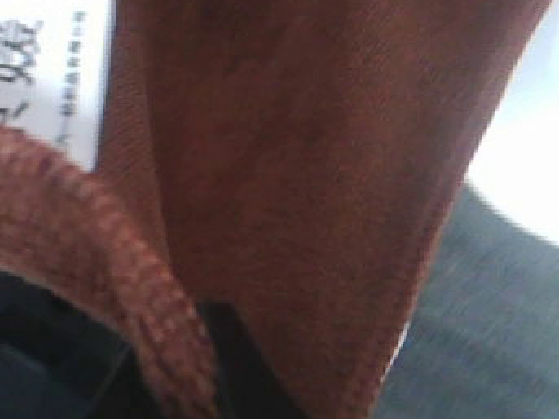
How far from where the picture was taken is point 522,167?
25.9cm

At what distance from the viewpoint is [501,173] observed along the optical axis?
0.262m

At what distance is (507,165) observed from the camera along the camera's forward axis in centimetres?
26.0

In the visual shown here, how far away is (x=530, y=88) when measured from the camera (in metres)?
0.250

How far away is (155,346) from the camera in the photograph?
9.7 cm

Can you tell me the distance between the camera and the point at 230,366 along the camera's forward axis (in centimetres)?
9.6

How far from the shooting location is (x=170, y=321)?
0.099m
